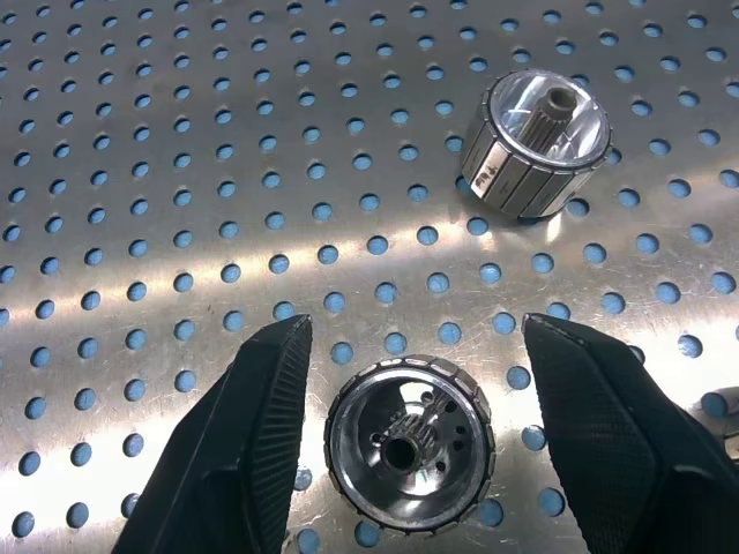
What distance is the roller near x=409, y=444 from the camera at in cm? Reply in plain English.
From where the picture was taken, the roller near x=409, y=444 is about 12.3 cm away.
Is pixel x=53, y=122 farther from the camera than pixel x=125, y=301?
Yes.
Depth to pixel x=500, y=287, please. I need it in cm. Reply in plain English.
Measured from the camera, pixel x=500, y=287 is 16.4 cm away.
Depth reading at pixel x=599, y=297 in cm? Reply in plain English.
The estimated depth of pixel x=599, y=297 from the camera is 16.0 cm.
